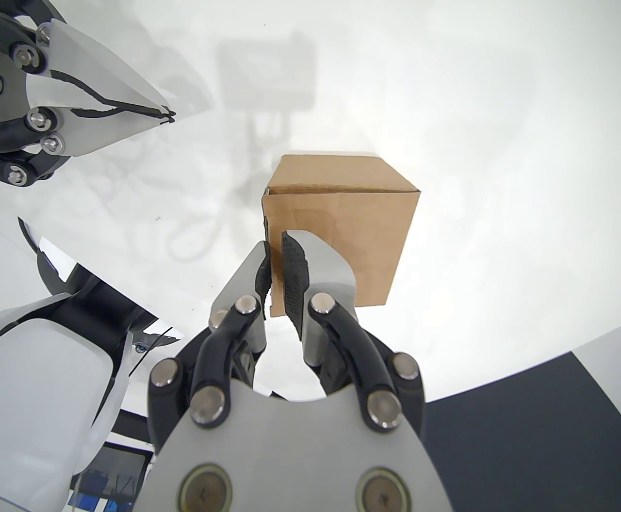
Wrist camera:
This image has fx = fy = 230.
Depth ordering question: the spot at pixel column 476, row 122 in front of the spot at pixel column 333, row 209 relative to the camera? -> No
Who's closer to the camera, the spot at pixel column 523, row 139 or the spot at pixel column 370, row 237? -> The spot at pixel column 370, row 237
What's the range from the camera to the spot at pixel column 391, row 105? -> Approx. 0.167 meters
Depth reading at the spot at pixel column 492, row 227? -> Approx. 0.208 meters
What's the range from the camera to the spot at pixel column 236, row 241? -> Approx. 0.239 meters
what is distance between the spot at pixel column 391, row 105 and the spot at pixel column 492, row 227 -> Approx. 0.147 meters
